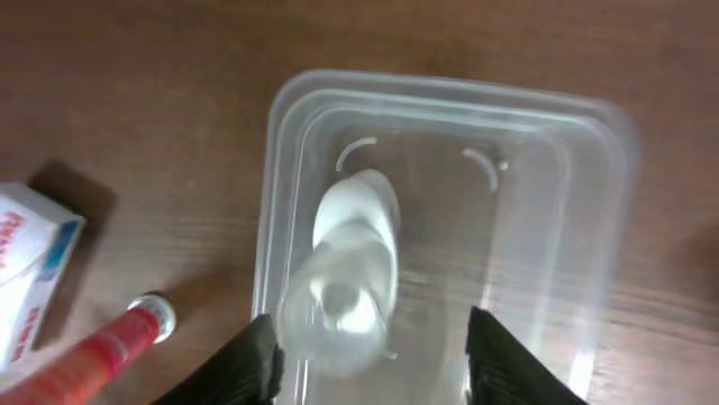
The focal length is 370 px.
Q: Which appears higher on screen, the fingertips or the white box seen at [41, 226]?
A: In the image, the white box seen at [41, 226] appears higher than the fingertips.
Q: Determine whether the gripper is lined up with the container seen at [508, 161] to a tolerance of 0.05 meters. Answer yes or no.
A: no
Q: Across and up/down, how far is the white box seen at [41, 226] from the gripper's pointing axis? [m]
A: Go 0.199 meters to the left and 0.038 meters down.
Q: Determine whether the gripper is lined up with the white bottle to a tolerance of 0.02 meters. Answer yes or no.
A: yes
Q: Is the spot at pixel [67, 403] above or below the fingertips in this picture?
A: The spot at pixel [67, 403] appears below the fingertips in the picture.
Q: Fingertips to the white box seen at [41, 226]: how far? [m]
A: About 0.239 meters straight-line.
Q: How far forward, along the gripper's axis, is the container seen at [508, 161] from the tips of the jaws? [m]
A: 0.149 meters or so.
